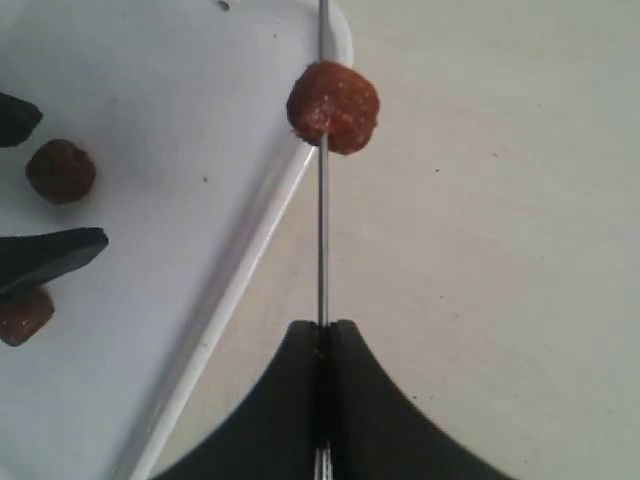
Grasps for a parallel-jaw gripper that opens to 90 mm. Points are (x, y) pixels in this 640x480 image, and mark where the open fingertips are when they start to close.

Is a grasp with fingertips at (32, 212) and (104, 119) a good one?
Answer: Yes

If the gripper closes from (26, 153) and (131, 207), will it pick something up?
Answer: No

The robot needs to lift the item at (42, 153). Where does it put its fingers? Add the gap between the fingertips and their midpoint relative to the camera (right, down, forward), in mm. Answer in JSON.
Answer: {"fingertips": [[47, 221], [103, 126]], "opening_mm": 53, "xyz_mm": [-111, -21, 227]}

